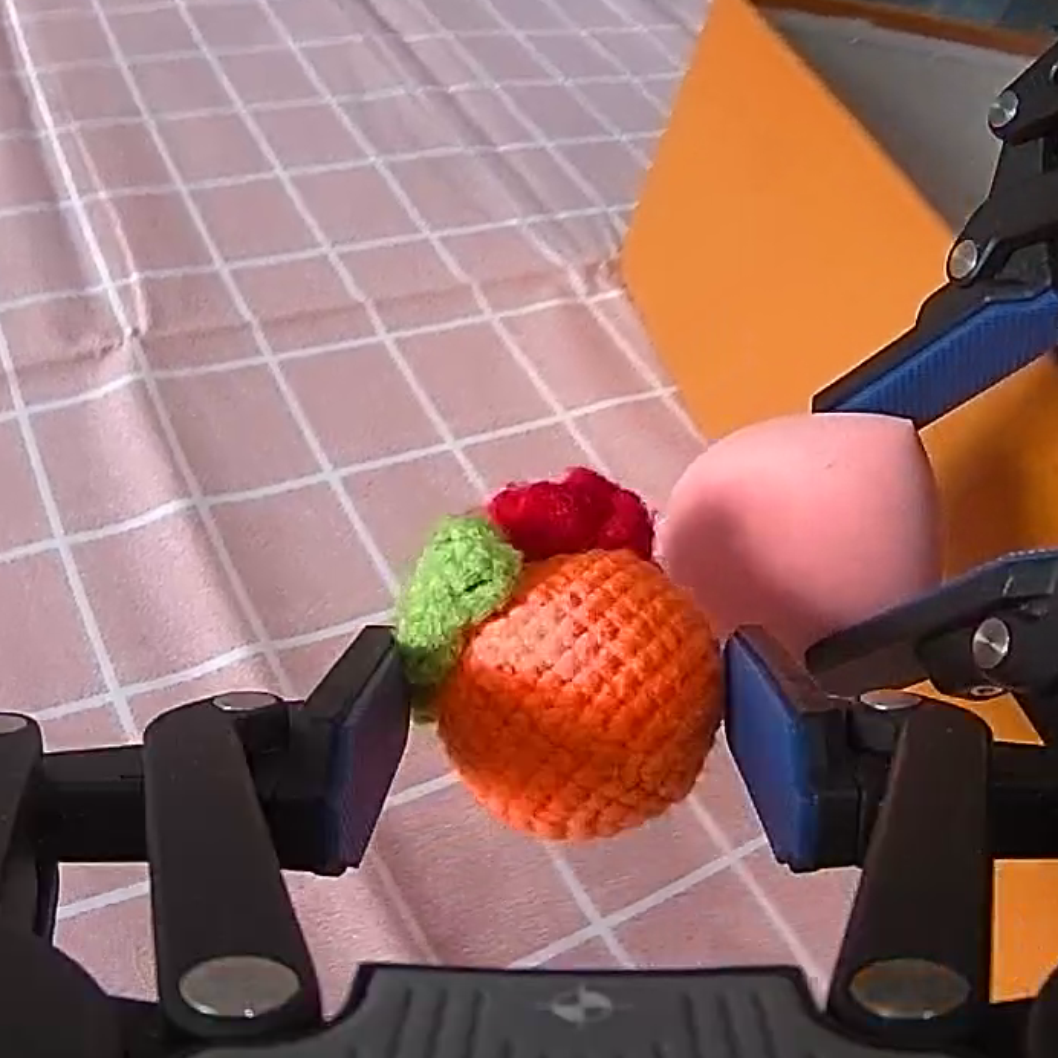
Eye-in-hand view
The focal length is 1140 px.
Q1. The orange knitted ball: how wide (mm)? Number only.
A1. 34

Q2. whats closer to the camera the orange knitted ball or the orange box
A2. orange knitted ball

